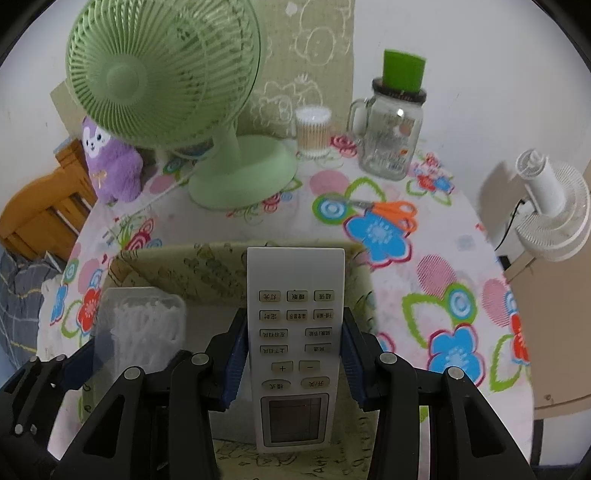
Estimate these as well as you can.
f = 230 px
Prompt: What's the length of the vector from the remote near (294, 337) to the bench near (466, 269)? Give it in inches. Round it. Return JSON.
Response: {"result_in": 10}

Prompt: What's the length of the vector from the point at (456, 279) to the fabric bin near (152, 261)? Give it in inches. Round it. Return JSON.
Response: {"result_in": 12}

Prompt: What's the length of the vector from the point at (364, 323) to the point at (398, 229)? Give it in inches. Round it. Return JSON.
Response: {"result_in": 7}

